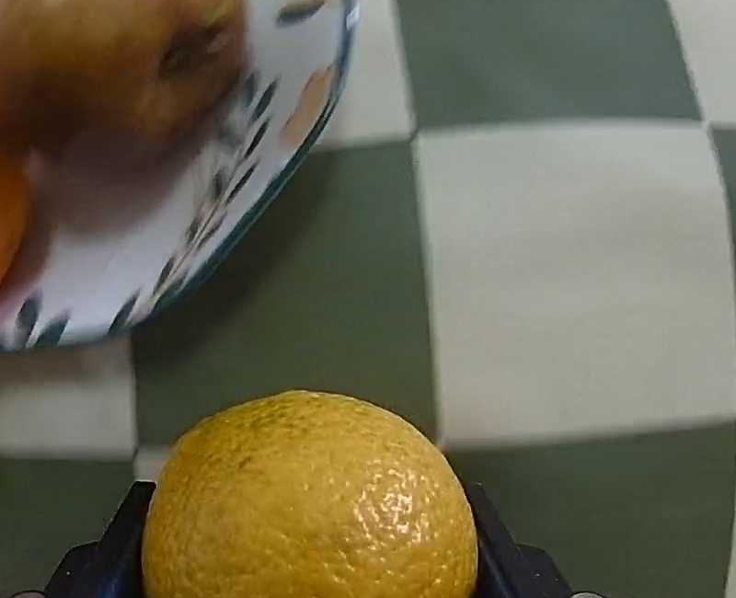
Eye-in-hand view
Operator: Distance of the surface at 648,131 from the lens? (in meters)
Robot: 0.127 meters.
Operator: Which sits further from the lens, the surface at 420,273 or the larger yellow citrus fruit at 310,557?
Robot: The surface at 420,273.
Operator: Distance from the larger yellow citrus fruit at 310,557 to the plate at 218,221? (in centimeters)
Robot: 7.1 centimeters.
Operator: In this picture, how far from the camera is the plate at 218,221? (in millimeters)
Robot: 114 millimeters.
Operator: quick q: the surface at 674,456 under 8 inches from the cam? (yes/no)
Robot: Yes.
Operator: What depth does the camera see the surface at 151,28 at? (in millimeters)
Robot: 90 millimeters.
